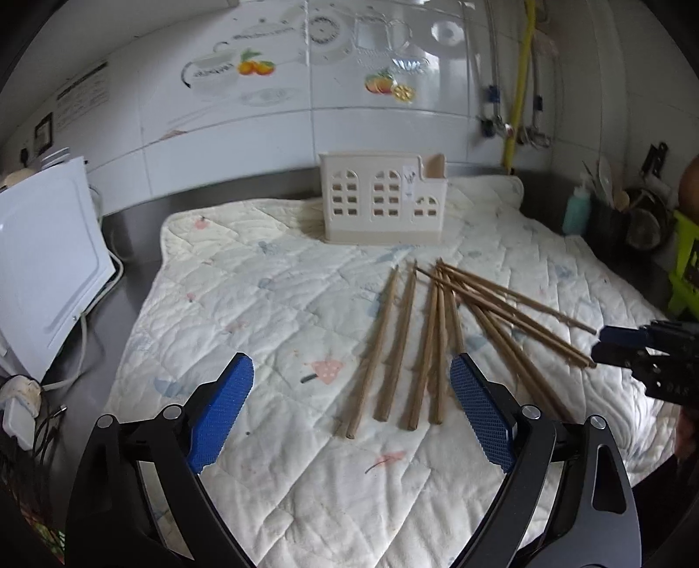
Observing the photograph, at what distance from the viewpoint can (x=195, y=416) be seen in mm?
65

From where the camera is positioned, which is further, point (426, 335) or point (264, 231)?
point (264, 231)

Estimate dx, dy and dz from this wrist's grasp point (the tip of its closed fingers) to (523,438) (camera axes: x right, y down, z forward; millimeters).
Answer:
(50, 11, -74)

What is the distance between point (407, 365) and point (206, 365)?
0.599 feet

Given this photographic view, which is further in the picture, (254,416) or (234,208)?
(234,208)

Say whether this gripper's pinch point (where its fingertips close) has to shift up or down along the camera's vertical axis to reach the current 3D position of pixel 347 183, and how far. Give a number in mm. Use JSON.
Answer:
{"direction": "up", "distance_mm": 179}

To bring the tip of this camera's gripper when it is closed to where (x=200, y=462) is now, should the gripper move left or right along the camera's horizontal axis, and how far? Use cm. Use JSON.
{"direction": "left", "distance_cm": 4.4}

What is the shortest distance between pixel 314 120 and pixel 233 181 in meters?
0.18

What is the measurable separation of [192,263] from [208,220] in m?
0.08

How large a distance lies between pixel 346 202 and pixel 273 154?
17.5 cm

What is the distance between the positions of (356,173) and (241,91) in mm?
262

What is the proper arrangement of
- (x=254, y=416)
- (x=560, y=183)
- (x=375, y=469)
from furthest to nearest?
(x=560, y=183)
(x=254, y=416)
(x=375, y=469)

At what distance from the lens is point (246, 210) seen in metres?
0.43

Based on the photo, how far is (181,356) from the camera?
22.4 centimetres

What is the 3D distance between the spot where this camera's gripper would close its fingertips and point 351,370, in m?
0.09

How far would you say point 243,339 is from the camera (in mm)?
248

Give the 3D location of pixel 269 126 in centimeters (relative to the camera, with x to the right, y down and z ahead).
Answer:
(-14.5, -27.3, 40.0)

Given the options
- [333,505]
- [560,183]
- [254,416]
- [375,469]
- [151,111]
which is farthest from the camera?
[560,183]

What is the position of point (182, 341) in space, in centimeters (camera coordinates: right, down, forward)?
(-18.1, 6.3, 24.3)

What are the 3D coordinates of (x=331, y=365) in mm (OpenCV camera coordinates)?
(-17, 70, 221)

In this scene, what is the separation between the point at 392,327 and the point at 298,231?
0.28 m

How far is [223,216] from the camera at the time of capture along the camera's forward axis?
1.395 ft

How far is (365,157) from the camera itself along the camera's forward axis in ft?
1.15

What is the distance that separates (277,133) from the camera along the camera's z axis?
1.347 feet

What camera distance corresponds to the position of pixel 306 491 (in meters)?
0.13

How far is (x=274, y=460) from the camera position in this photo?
147 mm

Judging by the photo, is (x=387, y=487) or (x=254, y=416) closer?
(x=387, y=487)
